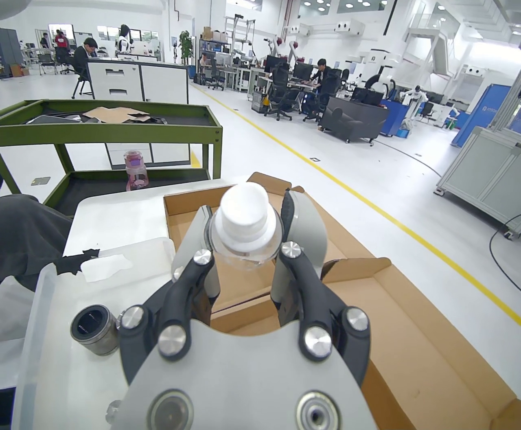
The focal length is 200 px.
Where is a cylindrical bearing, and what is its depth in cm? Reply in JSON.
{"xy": [100, 338], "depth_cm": 25.6}
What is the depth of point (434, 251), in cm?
143.7
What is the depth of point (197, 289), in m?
0.079
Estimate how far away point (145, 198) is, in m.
0.589
